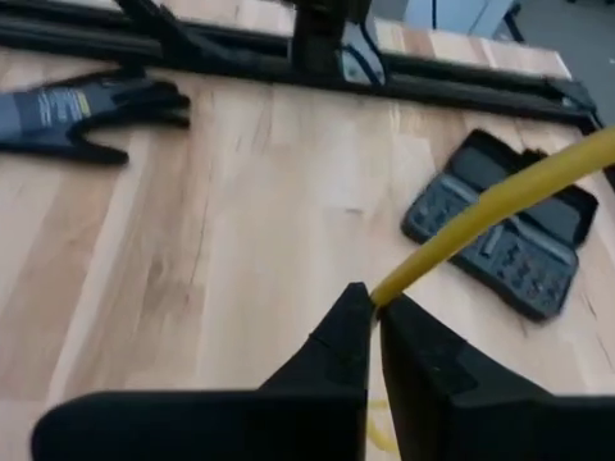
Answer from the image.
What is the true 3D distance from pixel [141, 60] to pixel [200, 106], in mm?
My estimate is 87 millimetres.
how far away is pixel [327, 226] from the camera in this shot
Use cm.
Somewhere near 37.7 centimetres.
